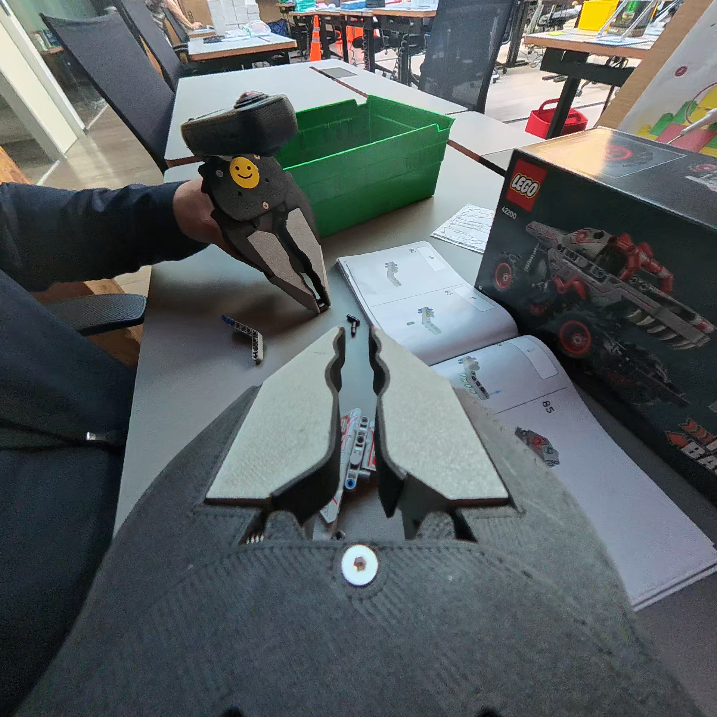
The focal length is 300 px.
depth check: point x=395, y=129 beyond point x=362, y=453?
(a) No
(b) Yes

b

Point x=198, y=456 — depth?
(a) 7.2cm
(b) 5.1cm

a

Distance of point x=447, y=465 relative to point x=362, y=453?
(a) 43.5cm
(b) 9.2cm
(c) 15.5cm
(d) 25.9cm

c

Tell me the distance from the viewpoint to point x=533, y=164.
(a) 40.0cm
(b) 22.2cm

b

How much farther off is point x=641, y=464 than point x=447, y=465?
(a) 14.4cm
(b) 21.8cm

a

